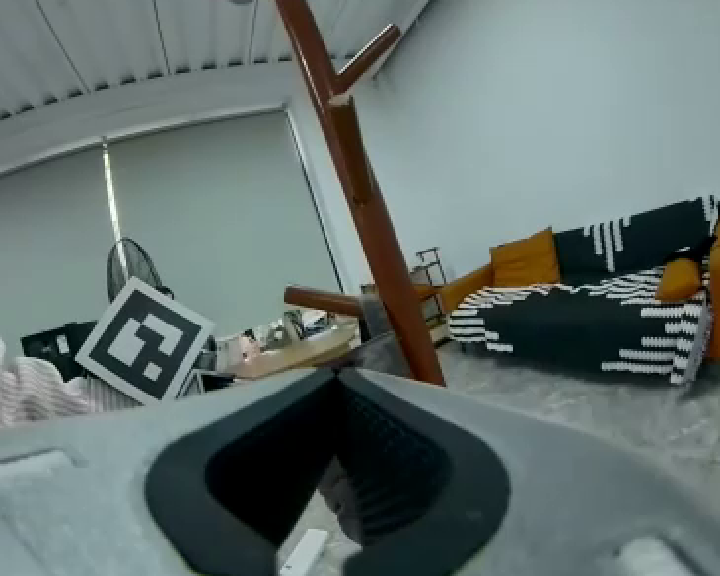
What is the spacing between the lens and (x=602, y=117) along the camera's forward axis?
1.22 m

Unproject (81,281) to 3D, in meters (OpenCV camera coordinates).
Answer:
(-2.255, 0.052, 1.897)

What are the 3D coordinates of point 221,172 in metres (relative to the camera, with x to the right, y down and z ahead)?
(-1.210, -0.973, 2.296)

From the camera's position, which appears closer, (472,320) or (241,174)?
(472,320)

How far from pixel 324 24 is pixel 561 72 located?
187.5 cm

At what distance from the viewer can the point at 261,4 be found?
57.03 inches

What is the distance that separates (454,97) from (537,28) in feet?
2.72

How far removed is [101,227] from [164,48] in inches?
60.50

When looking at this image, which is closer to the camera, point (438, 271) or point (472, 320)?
point (472, 320)

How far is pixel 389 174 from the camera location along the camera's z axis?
2.66 m

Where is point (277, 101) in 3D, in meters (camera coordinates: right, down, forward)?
(-0.774, -1.713, 2.347)

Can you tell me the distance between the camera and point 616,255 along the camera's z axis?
1415 millimetres

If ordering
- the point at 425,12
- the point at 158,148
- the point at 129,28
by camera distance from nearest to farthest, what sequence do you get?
the point at 129,28, the point at 425,12, the point at 158,148

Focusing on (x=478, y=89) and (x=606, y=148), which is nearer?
(x=606, y=148)

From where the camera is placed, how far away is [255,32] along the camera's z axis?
170.8 cm

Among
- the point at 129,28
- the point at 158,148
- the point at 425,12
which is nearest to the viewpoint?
the point at 129,28

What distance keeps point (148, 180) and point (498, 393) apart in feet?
9.70

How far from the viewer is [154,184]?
2081mm

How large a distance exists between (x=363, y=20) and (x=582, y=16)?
5.813ft

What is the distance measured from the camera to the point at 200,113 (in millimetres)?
2085

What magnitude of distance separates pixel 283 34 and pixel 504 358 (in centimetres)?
297.2

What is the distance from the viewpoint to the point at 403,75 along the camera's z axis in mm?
2326

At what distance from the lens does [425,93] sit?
87.30 inches
